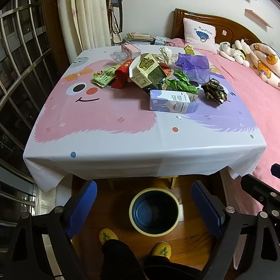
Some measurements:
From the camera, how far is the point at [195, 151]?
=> About 24.7 cm
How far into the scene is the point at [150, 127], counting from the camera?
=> About 27.4 cm
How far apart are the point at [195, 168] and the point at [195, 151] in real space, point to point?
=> About 7.8 cm
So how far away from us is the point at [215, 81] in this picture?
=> About 29.6 cm
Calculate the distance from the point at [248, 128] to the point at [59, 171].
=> About 53.5 cm
